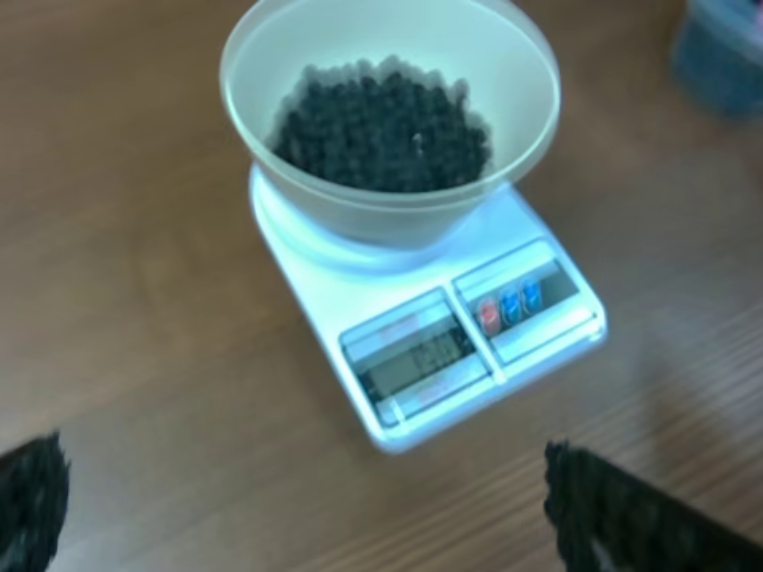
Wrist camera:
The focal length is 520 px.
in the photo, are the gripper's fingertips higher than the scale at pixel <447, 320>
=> No.
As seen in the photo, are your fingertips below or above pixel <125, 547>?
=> The fingertips appear above pixel <125, 547> in the photo.
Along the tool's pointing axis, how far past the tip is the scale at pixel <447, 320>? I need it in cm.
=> 17.4 cm along the approach axis.
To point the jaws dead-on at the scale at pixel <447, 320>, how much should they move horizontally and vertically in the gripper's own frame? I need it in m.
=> It's 0.069 m to the right and 0.068 m down in the gripper's frame.
